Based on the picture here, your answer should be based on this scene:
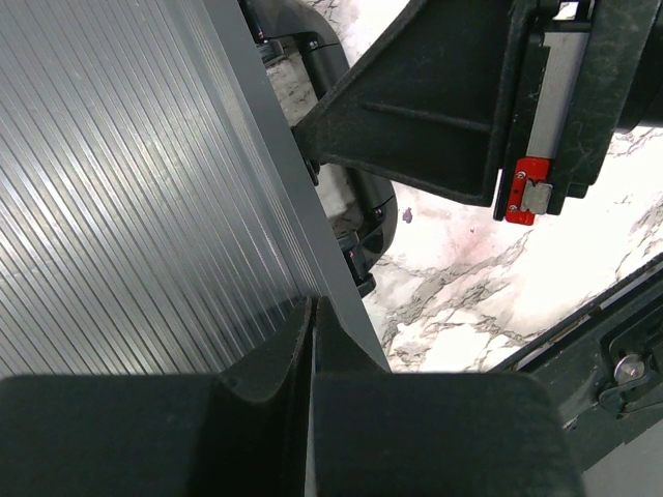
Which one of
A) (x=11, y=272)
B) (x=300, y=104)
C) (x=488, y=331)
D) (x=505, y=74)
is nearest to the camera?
(x=505, y=74)

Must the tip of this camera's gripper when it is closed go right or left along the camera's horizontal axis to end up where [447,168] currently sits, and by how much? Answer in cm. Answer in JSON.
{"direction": "right", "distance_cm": 4.5}

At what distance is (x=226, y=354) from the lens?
0.480 ft

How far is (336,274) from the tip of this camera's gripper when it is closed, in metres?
0.014

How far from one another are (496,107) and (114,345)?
14.0 cm

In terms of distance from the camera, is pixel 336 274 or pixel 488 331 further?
pixel 488 331

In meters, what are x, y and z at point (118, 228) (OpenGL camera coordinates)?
(-0.069, 0.008, -0.129)

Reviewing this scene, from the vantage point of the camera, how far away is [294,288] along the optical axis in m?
0.148

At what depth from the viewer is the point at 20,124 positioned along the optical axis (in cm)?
11.6

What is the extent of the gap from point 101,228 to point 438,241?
0.203 m

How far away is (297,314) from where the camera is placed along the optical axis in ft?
0.407

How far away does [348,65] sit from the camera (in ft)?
0.722

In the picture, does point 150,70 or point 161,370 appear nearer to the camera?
point 150,70

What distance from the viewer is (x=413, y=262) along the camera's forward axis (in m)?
0.270

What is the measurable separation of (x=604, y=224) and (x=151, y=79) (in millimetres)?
318

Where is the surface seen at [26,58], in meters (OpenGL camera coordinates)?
(-0.087, 0.055, -0.113)

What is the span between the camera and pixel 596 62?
8.4 cm

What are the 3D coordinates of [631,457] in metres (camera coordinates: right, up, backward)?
(0.268, -0.184, -0.364)

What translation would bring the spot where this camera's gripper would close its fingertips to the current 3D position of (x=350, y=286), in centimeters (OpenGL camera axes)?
(1.3, 0.6, -0.8)

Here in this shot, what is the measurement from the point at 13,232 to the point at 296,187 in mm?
88

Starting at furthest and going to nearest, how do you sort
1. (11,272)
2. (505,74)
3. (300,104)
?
(300,104), (11,272), (505,74)

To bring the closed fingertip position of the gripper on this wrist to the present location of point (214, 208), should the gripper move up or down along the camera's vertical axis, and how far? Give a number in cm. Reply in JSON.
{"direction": "up", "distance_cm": 3.4}

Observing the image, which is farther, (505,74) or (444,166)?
(444,166)

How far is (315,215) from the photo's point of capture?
147 mm

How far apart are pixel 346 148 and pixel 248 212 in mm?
45

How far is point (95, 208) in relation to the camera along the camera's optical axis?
0.126 m
